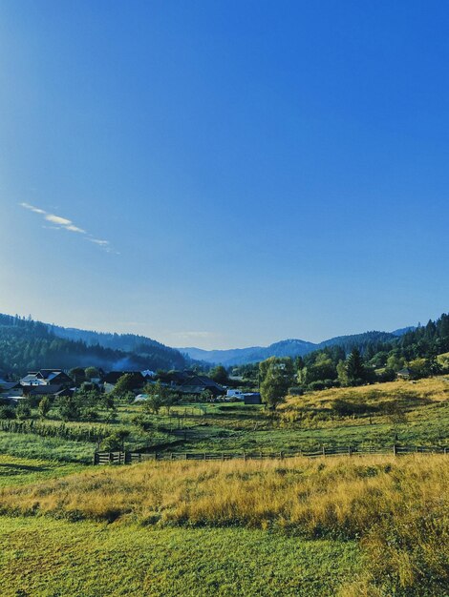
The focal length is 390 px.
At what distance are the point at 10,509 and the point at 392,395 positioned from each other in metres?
64.3

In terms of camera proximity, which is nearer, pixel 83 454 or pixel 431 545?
pixel 431 545

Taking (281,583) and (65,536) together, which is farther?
(65,536)

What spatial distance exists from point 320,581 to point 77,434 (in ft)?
140

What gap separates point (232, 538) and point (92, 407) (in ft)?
231

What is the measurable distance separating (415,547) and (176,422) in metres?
51.7

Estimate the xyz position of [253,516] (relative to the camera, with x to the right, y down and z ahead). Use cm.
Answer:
(86, 645, 1142)

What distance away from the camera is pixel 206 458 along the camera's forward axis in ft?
89.9

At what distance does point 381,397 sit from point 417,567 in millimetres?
66463

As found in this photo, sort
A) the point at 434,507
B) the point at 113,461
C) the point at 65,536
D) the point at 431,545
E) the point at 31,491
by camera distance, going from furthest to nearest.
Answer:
the point at 113,461 > the point at 31,491 > the point at 65,536 > the point at 434,507 > the point at 431,545

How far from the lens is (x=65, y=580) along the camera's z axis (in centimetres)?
851

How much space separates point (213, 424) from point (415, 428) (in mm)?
27015

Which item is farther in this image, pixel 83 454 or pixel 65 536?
pixel 83 454

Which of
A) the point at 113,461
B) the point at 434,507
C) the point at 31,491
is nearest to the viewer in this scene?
the point at 434,507

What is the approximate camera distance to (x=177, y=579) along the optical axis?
26.5 feet

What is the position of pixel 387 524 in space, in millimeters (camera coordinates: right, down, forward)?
(3780, 5243, 8969)

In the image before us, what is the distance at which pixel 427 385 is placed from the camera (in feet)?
237

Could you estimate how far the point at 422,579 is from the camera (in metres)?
6.46

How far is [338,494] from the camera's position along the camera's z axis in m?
11.9

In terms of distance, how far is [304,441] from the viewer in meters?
36.6

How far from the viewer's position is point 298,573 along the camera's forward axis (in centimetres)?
775

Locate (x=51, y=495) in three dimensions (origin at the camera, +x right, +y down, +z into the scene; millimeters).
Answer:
(-7802, 8877, 17391)

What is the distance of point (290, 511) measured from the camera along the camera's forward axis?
11.2 m
